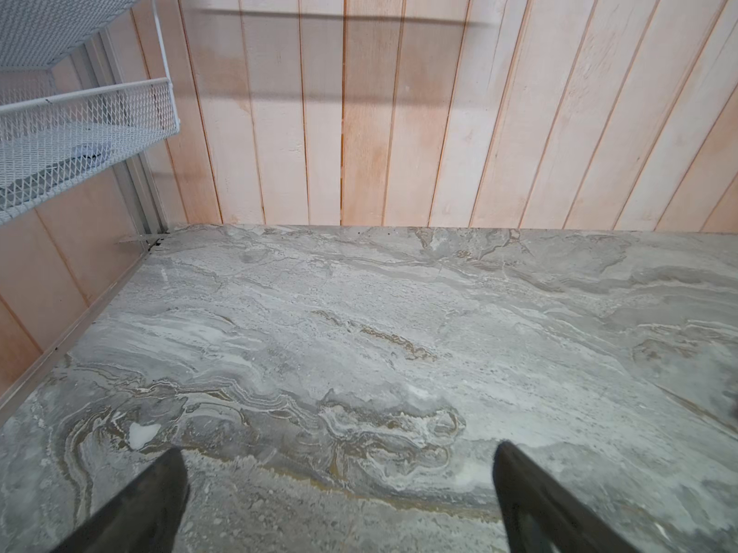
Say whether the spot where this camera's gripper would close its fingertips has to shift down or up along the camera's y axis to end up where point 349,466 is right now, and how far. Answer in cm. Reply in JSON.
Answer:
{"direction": "down", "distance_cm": 6.2}

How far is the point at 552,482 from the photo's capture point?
0.078 m

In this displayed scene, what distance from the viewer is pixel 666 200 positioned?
0.512m

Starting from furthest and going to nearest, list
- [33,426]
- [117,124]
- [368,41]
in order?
[368,41]
[117,124]
[33,426]

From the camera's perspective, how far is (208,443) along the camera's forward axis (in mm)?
200

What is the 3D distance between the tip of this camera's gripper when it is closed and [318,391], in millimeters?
154

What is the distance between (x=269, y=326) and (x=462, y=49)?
378mm

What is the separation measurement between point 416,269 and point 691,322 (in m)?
0.272

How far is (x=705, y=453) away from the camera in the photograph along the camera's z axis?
0.762ft

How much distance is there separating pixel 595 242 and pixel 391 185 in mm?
290

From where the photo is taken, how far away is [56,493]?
6.58 inches

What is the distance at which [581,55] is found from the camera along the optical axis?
1.336 feet

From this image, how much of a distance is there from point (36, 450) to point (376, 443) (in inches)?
9.01

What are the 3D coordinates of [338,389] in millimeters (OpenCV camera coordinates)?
(-25, 84, 242)

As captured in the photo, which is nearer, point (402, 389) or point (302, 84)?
point (402, 389)

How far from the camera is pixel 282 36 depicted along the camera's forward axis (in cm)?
36.6

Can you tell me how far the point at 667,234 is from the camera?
498 mm

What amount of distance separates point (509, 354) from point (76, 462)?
1.098 ft

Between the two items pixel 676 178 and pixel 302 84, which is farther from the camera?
pixel 676 178

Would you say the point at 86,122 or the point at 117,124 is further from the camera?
the point at 117,124

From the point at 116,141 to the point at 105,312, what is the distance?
155 mm

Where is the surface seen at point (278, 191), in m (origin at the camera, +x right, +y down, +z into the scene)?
(-0.138, -0.119, 0.456)

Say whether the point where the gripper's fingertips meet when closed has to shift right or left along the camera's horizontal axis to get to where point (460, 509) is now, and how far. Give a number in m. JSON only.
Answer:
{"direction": "right", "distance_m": 0.064}

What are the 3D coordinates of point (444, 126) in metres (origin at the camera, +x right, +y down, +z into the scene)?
(0.099, -0.188, 0.432)

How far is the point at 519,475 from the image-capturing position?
0.084m

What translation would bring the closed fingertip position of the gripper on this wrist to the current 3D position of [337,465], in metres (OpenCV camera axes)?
(-0.011, 0.062, 0.106)

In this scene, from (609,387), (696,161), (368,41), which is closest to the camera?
(609,387)
